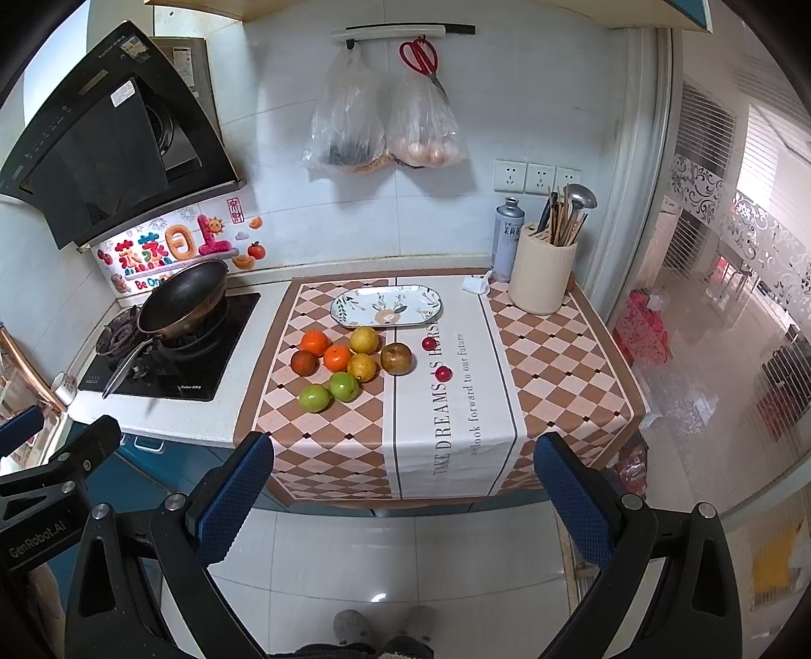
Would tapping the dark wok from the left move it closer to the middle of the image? Yes.
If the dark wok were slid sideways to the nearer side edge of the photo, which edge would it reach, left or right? Left.
